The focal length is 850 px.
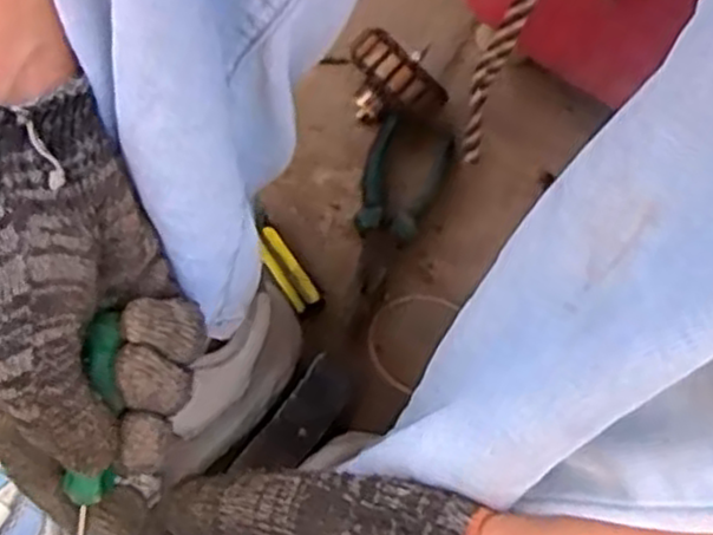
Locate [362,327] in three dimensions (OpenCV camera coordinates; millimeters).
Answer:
(3, 37, 532)

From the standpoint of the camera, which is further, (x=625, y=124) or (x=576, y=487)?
(x=576, y=487)

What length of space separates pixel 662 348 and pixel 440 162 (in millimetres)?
425

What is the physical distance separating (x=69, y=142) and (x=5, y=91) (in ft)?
0.08

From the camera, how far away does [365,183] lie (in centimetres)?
59.6

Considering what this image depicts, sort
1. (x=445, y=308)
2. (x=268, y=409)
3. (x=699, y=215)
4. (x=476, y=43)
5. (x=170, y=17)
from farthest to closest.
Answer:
(x=476, y=43), (x=445, y=308), (x=268, y=409), (x=170, y=17), (x=699, y=215)

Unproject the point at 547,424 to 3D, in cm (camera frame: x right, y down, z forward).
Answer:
(4.8, 4.0, 22.7)

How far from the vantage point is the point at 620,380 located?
0.21m

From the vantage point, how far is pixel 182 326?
0.939ft

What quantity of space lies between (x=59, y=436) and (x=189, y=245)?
0.263 feet

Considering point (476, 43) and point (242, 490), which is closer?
point (242, 490)

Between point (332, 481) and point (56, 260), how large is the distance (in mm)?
113

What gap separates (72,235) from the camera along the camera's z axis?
0.25m

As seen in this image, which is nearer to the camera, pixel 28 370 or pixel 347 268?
pixel 28 370

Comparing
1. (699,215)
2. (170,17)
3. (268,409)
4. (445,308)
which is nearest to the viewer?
(699,215)

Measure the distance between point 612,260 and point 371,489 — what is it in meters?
0.10

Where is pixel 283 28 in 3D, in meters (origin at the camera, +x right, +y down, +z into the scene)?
(-0.024, -0.079, 0.276)

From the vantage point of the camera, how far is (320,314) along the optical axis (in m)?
0.53

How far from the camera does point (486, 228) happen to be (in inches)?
23.70

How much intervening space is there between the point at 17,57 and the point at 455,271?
370 millimetres

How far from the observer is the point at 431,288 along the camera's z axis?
56.9cm

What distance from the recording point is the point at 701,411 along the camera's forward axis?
0.736 ft

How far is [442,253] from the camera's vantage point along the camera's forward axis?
587 mm
